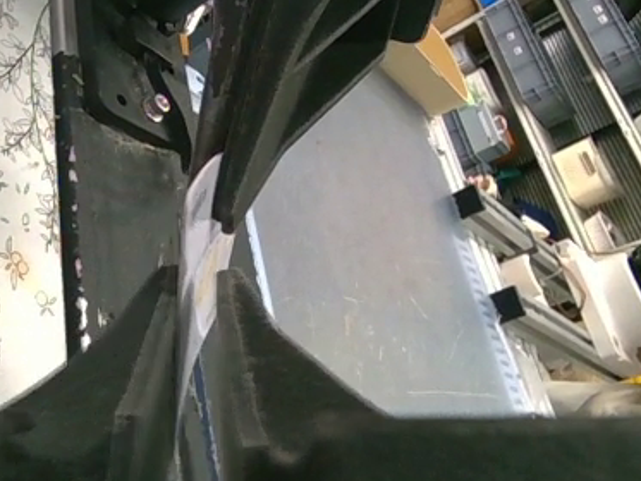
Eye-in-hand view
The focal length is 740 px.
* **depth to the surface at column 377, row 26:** 19.8 centimeters
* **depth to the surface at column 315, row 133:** 52.7 centimeters
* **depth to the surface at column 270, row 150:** 17.2 centimeters
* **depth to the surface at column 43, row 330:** 24.9 centimeters
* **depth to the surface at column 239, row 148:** 15.8 centimeters
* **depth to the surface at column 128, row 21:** 35.0 centimeters
